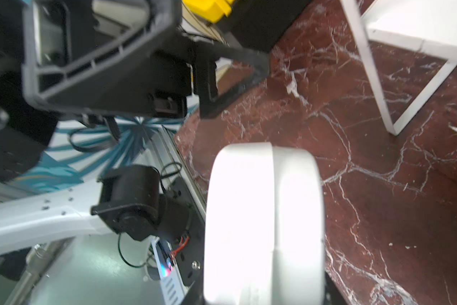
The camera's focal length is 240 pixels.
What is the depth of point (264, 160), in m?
0.085
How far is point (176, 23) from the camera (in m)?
0.106
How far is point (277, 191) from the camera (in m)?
0.080
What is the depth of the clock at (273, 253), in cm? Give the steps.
Actual size ≈ 3.8 cm
Edges: (204, 252), (324, 254)
Apparent size = √((324 - 204)² + (254 - 252)²) = 120 px
Depth = focal length × actual size / apparent size = 240 × 3.8 / 120 = 7.6 cm
